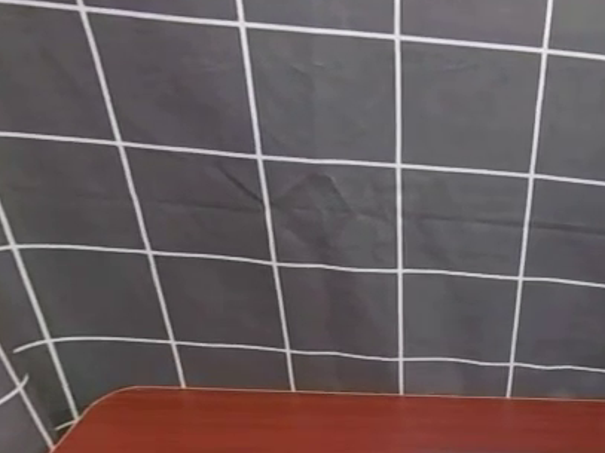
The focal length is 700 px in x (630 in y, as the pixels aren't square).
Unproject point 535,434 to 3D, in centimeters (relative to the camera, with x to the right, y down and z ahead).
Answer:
(25.1, 26.3, 74.4)

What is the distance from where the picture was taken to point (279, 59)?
2.136ft

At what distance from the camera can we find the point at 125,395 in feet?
2.832

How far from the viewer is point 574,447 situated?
2.311ft

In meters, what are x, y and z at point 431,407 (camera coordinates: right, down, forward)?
(0.139, 0.231, 0.792)

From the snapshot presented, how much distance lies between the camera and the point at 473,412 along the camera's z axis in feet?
2.565

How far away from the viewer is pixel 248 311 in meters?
0.787

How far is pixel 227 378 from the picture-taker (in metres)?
0.845

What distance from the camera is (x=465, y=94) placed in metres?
0.628

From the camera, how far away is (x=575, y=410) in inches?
29.70

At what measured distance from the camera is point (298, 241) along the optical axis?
732 mm
